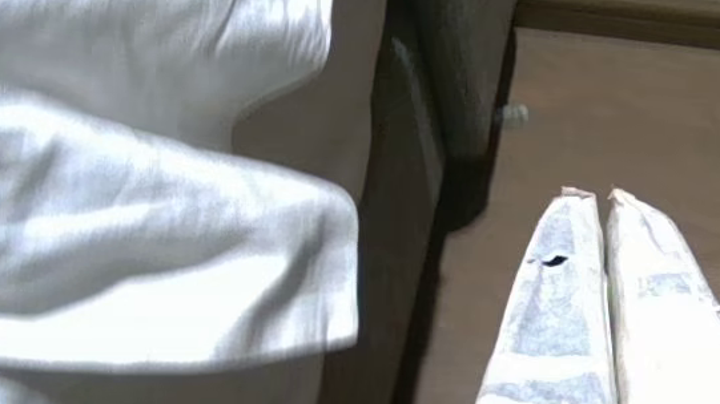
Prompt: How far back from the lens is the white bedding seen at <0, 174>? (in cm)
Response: 22.3

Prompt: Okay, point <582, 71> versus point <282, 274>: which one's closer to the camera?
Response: point <282, 274>

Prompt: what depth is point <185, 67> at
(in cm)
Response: 27.4

